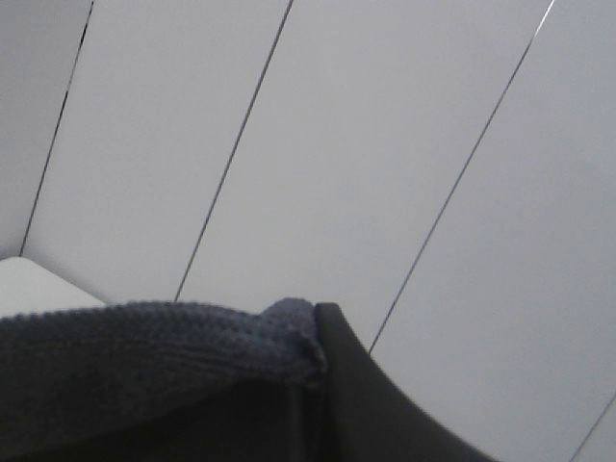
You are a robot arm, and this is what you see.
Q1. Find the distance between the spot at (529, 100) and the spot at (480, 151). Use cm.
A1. 10.3 centimeters

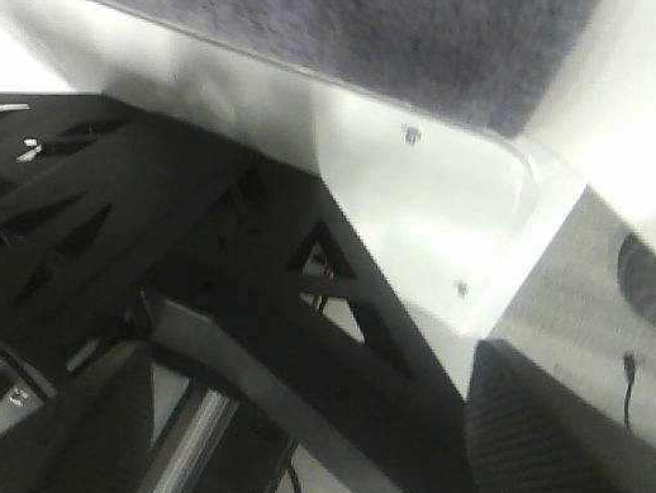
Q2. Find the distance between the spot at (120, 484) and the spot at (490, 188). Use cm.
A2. 32.3 centimeters

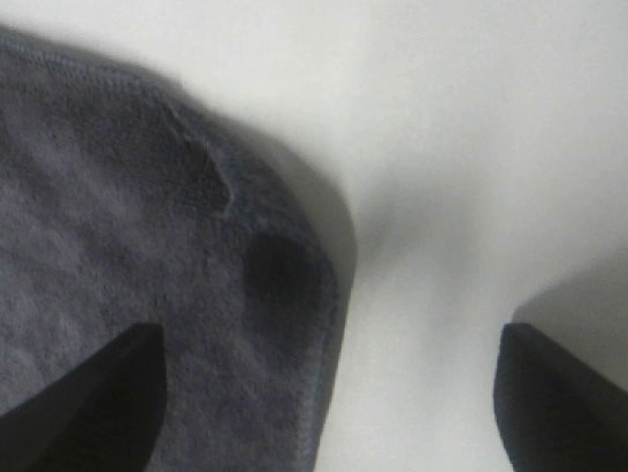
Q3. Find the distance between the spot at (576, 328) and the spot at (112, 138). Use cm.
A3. 12.7 centimeters

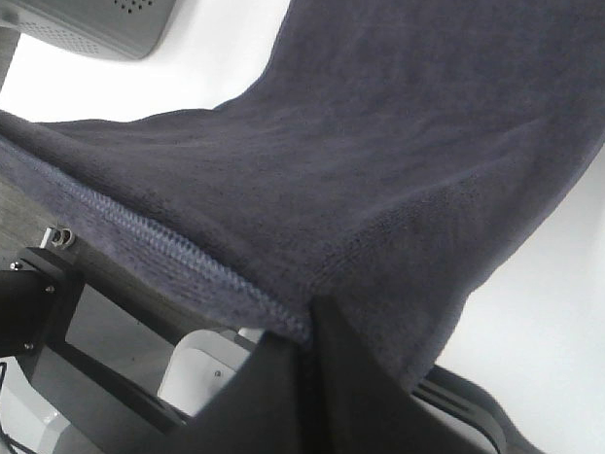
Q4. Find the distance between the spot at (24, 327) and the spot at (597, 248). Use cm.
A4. 58.6 centimeters

